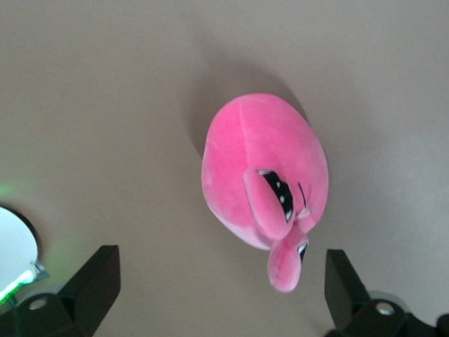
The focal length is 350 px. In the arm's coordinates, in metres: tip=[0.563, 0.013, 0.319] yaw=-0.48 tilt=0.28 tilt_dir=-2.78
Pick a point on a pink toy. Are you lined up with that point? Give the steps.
Pink toy: pixel (260, 166)
Going straight down, the gripper lands at: (271, 141)
Gap right in the image: about -0.007 m
Gap up in the image: about -0.016 m
Image right, in the arm's axes = (cos(yaw), sin(yaw)) = (cos(-0.48), sin(-0.48)) = (0.887, -0.462)
Image up, in the arm's axes = (-sin(yaw), cos(yaw)) = (0.462, 0.887)
Move = gap right * image right + gap up * image up = -0.007 * (0.887, -0.462) + (-0.016) * (0.462, 0.887) = (-0.014, -0.011) m
New position = tip + move = (0.563, 0.013) + (-0.014, -0.011) = (0.549, 0.002) m
Distance to move = sqrt((-0.014)^2 + (-0.011)^2) = 0.018 m
Lined up (within 0.02 m)? 0.018 < 0.02, so yes
